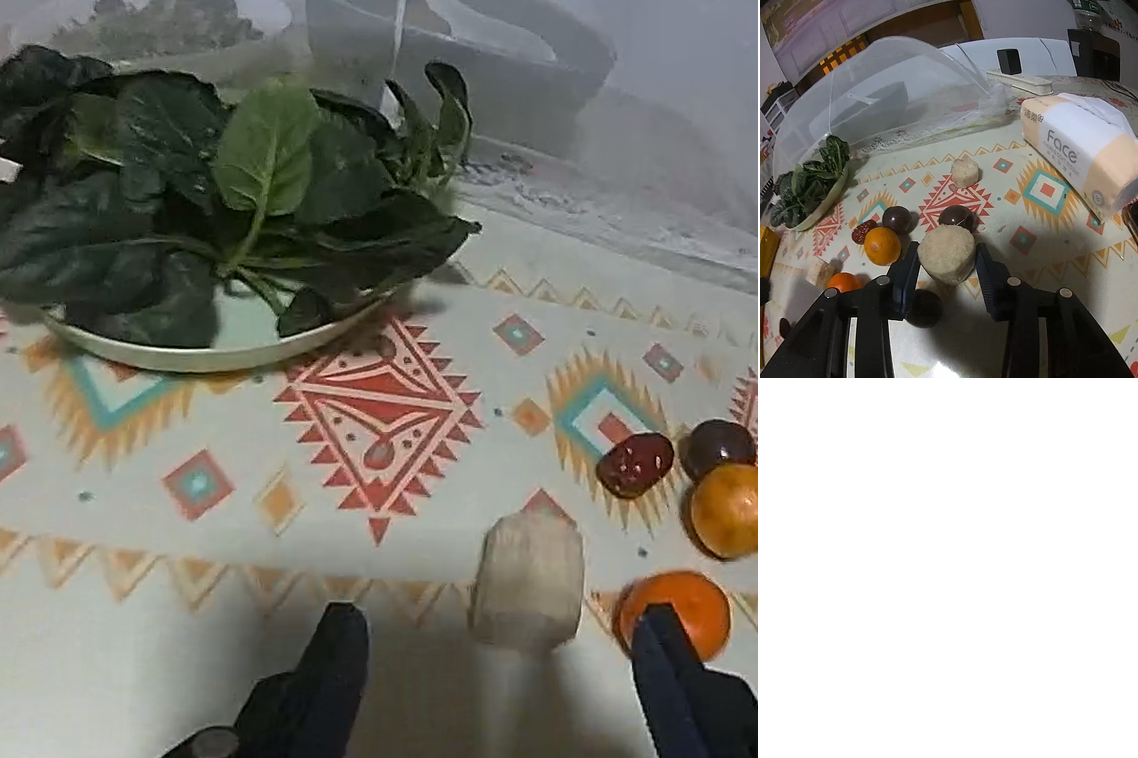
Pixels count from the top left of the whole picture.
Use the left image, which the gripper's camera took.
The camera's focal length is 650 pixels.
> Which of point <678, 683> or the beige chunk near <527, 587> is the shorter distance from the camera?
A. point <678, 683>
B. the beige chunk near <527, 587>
A.
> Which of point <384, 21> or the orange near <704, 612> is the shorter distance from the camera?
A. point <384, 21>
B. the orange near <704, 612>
B.
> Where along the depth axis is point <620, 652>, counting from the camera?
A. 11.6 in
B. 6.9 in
B.
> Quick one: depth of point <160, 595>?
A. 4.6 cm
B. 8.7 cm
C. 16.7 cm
C.
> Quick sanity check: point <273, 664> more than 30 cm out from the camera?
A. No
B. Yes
A.
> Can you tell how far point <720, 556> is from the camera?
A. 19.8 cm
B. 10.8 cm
A.
